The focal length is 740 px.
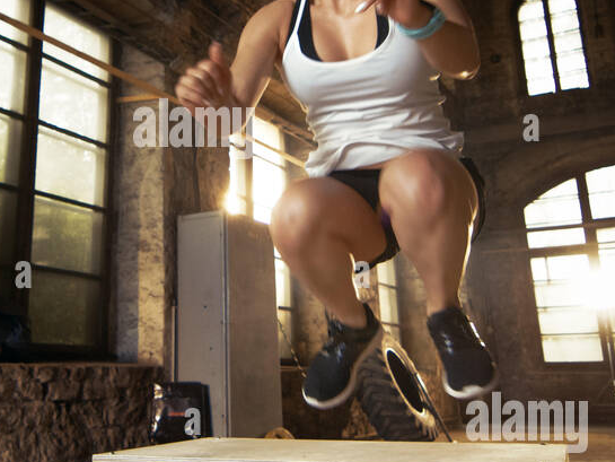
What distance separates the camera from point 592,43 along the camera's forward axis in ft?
37.1

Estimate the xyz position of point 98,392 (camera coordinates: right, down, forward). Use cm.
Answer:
(-128, 99, 443)

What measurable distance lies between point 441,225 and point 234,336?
385cm

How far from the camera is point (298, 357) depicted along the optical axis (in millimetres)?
7371

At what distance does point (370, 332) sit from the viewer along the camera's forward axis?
55.1 inches

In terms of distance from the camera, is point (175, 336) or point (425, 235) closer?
point (425, 235)

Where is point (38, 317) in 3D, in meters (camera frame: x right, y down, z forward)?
(-1.69, 0.55, 4.48)

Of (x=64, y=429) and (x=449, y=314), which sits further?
(x=64, y=429)

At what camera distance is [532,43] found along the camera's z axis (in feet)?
38.3

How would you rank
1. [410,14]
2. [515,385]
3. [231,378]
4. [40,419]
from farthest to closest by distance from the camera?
[515,385] → [231,378] → [40,419] → [410,14]

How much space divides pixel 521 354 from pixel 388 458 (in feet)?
33.4

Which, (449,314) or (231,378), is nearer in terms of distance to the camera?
(449,314)

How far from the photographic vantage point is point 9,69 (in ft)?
14.7

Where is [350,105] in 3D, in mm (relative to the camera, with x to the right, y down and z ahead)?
(72, -228, 1351)

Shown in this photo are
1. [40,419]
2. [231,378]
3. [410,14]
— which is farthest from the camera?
[231,378]

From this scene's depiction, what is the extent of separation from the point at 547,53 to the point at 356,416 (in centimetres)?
679

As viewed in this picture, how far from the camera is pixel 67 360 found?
15.2 feet

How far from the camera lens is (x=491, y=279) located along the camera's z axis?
441 inches

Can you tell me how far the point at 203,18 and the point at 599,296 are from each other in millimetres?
7264

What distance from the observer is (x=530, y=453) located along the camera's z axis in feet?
4.31

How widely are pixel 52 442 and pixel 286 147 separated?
183 inches

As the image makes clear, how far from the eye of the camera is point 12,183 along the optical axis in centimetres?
439

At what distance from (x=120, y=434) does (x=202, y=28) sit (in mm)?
3330
